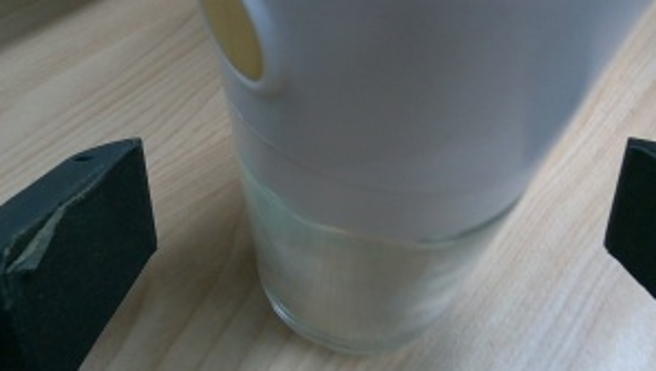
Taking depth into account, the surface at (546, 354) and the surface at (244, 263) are 3.8 inches apart.
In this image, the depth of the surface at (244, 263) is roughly 6.2 inches.
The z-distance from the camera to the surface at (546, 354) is 5.7 inches.
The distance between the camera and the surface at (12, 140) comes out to 7.1 inches.
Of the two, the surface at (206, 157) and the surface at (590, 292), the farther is the surface at (206, 157).
